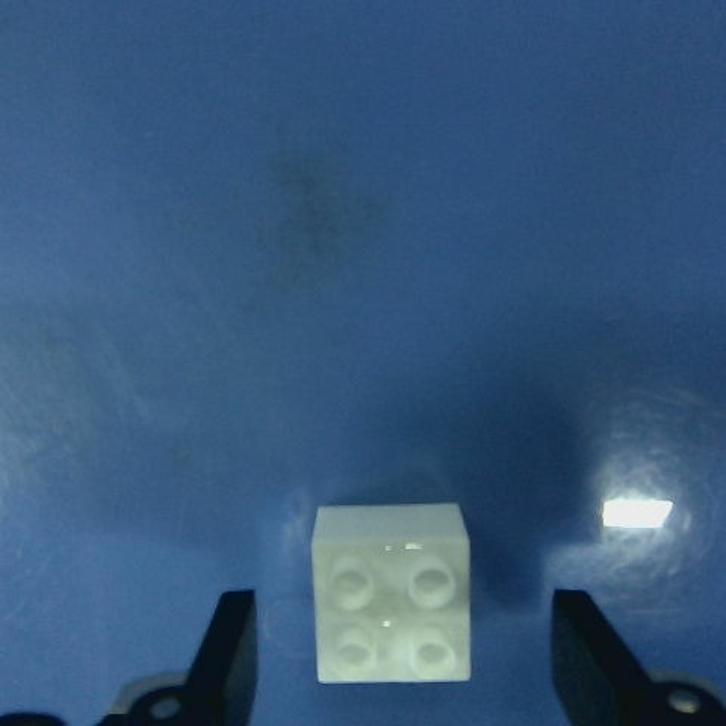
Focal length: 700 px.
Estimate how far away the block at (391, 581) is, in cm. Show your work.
Physical span ≈ 3.7 cm
Opposite edges: (390, 506), (393, 681)
Apparent span = sqrt((393 - 390)^2 + (681 - 506)^2) = 175 px
Depth = focal length * physical span / apparent span = 700 * 3.7 / 175 = 14.8 cm
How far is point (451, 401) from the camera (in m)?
0.16
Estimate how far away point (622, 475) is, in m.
0.17
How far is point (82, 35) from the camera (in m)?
0.15
